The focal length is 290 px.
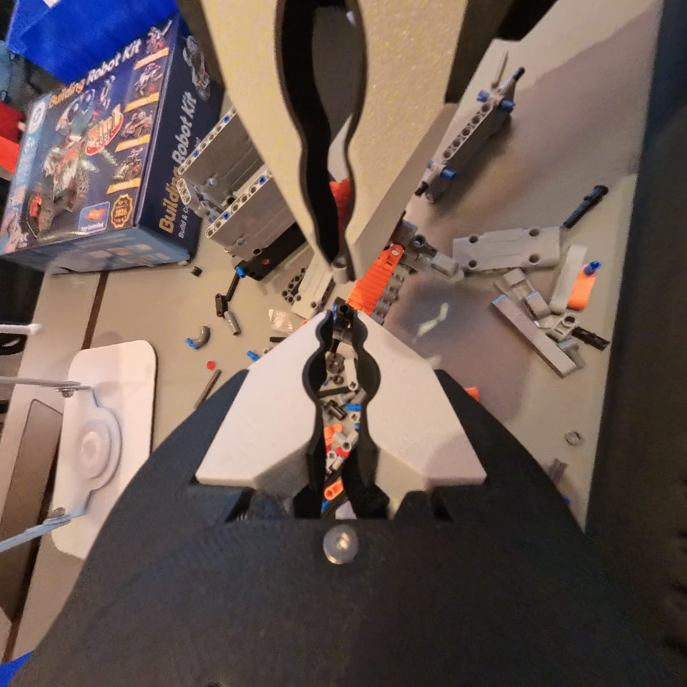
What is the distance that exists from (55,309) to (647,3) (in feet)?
2.142

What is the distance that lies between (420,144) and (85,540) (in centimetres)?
45.7

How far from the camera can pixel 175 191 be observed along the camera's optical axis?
27.5 cm

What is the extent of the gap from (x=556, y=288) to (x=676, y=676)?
17.0 centimetres

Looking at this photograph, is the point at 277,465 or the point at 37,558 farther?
the point at 37,558

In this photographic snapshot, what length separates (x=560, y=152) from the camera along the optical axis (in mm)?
175

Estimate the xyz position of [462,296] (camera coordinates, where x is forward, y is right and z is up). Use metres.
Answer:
(0.187, 0.077, 0.031)

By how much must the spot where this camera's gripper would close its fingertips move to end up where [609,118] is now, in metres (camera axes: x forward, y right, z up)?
(0.015, 0.154, 0.115)

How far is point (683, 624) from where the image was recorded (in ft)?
0.380

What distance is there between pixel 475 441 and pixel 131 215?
0.314m

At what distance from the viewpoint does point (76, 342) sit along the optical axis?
0.377 m

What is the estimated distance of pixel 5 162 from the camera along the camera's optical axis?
216.9cm

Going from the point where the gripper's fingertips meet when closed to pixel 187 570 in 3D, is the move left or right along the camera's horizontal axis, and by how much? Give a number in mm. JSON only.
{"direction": "left", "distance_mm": 25}

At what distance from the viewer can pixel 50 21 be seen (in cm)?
30.1

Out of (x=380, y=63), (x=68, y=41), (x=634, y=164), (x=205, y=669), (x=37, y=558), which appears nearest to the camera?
(x=205, y=669)

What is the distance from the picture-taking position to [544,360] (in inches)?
6.41

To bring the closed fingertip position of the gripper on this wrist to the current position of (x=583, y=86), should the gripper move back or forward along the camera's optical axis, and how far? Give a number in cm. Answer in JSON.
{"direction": "forward", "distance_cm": 2.3}

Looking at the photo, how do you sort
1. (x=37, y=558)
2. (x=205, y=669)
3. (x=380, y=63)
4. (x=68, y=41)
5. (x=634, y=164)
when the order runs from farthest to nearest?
(x=37, y=558), (x=68, y=41), (x=634, y=164), (x=380, y=63), (x=205, y=669)

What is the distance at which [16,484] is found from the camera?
0.389 metres

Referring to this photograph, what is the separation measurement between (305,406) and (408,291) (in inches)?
5.71

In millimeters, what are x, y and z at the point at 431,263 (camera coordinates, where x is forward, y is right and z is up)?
(149, 45, 41)

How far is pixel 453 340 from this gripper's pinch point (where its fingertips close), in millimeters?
80

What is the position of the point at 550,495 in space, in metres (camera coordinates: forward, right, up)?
(0.060, 0.043, -0.032)

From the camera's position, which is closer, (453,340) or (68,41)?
(453,340)

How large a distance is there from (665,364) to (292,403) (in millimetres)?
167

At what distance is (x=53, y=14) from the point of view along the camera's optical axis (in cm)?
29.3

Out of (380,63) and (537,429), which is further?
(537,429)
